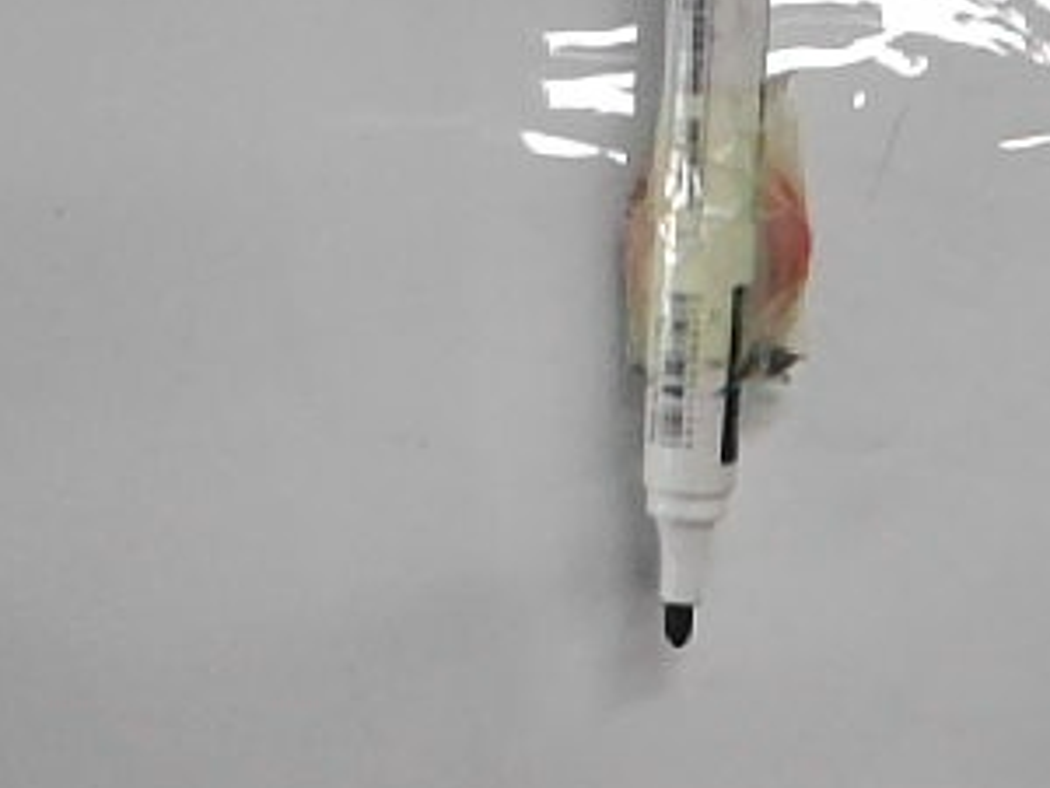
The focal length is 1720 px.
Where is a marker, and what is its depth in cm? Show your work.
Location: (719, 271)
Edge pixels: (648, 192), (753, 199)
Size in pixels = √((753 − 648)² + (199 − 192)²) = 105 px
Physical size ≈ 1.6 cm
Distance = focal length × physical size / size in pixels = 1720 × 1.6 / 105 = 26.2 cm
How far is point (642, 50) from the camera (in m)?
0.269
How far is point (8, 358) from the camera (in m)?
0.262
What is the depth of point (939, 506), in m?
0.292
